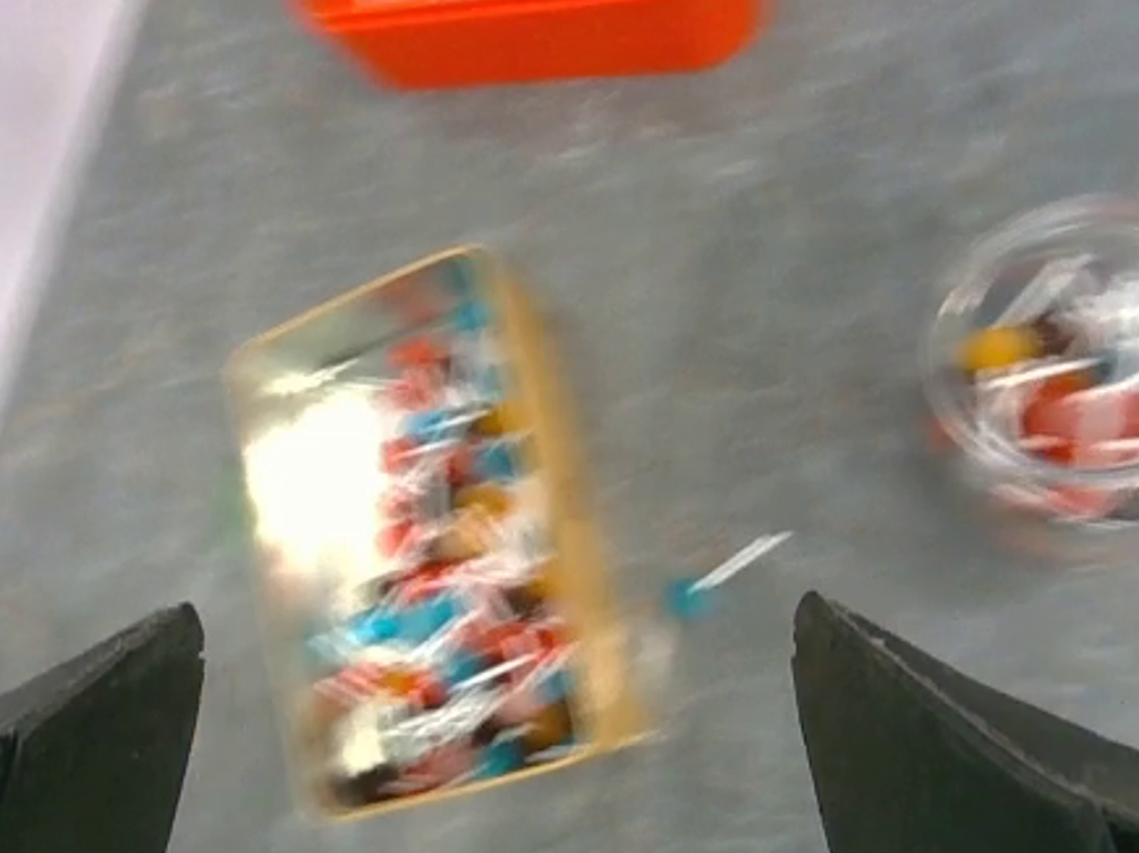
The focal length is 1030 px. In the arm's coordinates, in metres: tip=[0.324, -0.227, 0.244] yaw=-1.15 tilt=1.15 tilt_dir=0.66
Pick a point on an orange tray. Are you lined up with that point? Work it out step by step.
Orange tray: at (682, 17)
Going straight down, the gripper lands at: (815, 676)
Error right in the image ≈ -0.024 m
Error up in the image ≈ 0.235 m
Image right, in the arm's axes = (cos(yaw), sin(yaw)) = (cos(-1.15), sin(-1.15)) = (0.408, -0.913)
Image up, in the arm's axes = (-sin(yaw), cos(yaw)) = (0.913, 0.408)
Move = error right * image right + error up * image up = -0.024 * (0.408, -0.913) + 0.235 * (0.913, 0.408) = (0.205, 0.118) m
New position = tip + move = (0.324, -0.227) + (0.205, 0.118) = (0.529, -0.109) m
Distance to move = sqrt(0.205^2 + 0.118^2) = 0.237 m
Lined up (within 0.02 m)? 0.237 >= 0.02, so no
